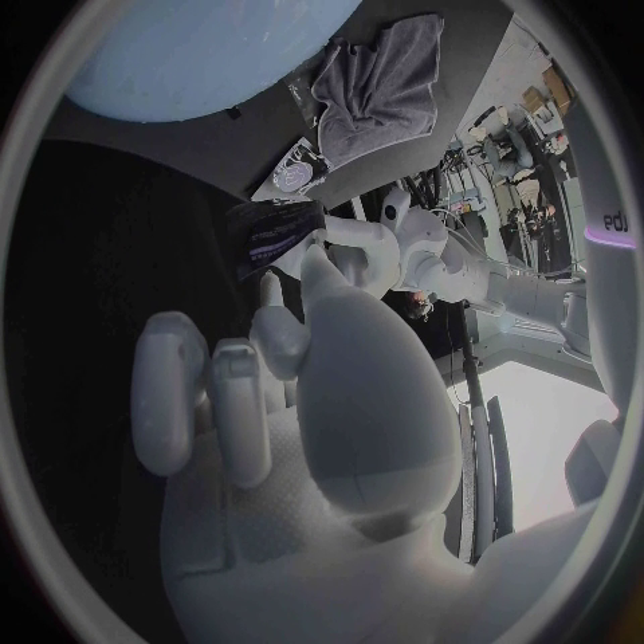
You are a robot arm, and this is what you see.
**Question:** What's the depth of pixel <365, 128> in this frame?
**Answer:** 29.2 cm.

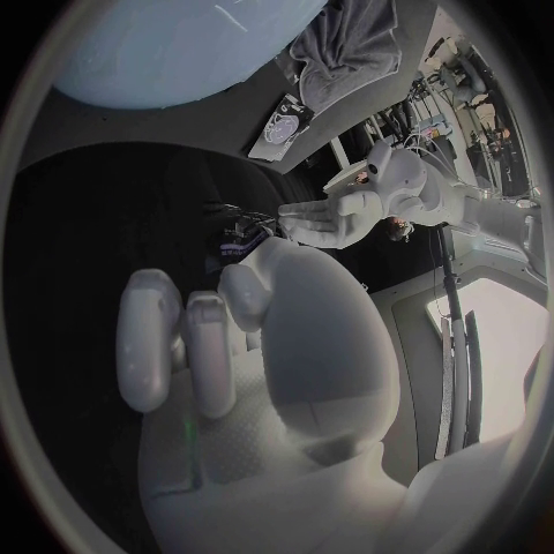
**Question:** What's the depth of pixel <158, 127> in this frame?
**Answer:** 17.4 cm.

